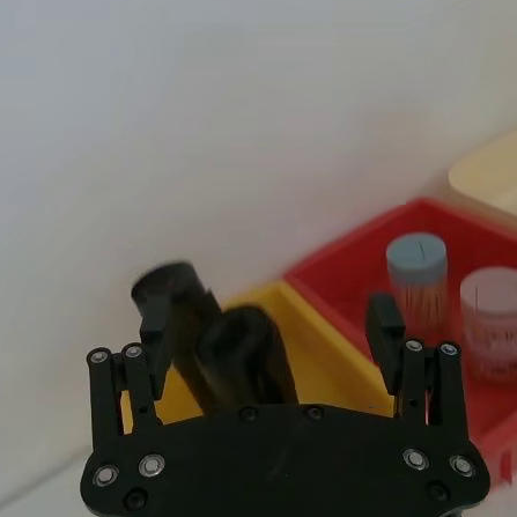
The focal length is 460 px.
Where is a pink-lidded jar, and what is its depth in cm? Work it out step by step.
Position in the image: (497, 294)
Opposite edges: (498, 267), (498, 381)
Size in pixels = 381 - 267 = 114 px
True size ≈ 8.8 cm
Depth = focal length × true size / size in pixels = 460 × 8.8 / 114 = 35.5 cm
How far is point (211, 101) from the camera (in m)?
0.356
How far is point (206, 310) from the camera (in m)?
0.304
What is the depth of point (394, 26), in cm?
42.0
